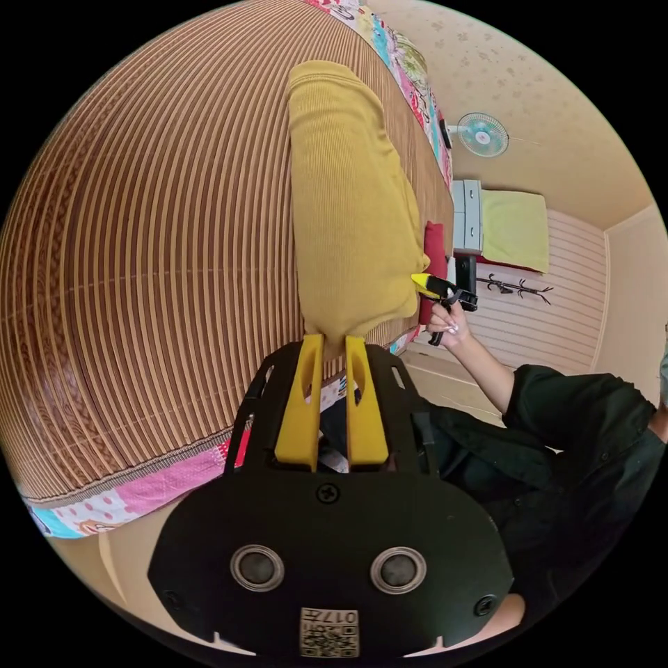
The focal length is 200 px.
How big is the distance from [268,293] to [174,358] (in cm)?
14.3

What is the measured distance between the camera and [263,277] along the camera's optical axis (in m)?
0.236

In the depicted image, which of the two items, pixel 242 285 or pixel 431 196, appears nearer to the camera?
pixel 242 285

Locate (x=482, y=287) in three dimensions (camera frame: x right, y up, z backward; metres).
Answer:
(2.646, 0.992, -2.930)

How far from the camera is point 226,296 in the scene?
20.4 cm

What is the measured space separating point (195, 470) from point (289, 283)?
0.299 metres

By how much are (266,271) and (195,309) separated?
4.11 inches

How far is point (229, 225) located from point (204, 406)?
0.219 m

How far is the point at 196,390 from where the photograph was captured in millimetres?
192

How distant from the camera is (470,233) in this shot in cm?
235.7

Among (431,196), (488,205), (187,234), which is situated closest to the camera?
(187,234)

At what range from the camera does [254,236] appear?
0.209m

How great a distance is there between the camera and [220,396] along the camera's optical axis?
8.64 inches

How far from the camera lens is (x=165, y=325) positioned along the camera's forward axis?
154 mm

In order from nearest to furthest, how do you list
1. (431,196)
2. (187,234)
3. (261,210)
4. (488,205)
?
(187,234) → (261,210) → (431,196) → (488,205)

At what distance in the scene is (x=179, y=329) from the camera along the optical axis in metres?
0.167

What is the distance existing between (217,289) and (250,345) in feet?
0.274

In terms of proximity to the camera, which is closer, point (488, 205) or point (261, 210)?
point (261, 210)

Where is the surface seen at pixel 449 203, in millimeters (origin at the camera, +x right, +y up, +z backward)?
(982, 1222, -1306)

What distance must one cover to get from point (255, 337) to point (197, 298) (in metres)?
0.093

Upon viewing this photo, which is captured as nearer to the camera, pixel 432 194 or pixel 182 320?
pixel 182 320

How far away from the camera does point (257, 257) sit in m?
0.221

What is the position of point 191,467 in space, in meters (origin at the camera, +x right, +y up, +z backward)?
(-0.198, -0.170, -0.185)
